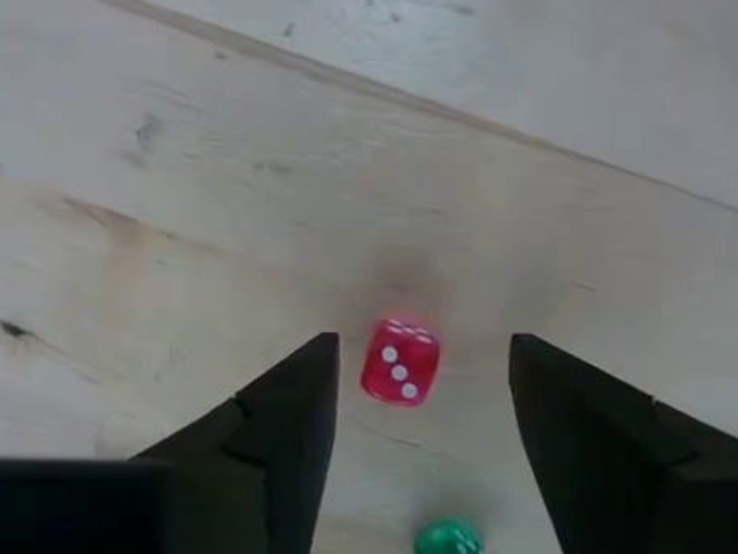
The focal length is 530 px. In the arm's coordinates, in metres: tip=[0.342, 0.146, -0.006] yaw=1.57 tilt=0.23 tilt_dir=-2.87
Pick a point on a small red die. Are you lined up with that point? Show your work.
Small red die: pixel (398, 360)
Spot straight below the gripper: (426, 352)
Gap right in the picture ≈ -0.006 m
Gap up in the picture ≈ 0.000 m
Picture right, in the arm's axes = (cos(yaw), sin(yaw)) = (cos(1.57), sin(1.57)) = (0.001, 1.000)
Picture up, in the arm's axes = (-sin(yaw), cos(yaw)) = (-1.000, 0.001)
Move = gap right × picture right + gap up × picture up = -0.006 × (0.001, 1.000) + 0.000 × (-1.000, 0.001) = (0.000, -0.006) m
Goal = tip + move = (0.342, 0.146) + (0.000, -0.006) = (0.342, 0.140) m
Distance to move = √(0.000² + (-0.006)²) = 0.006 m
Lined up (within 0.02 m)? 0.006 < 0.02, so yes
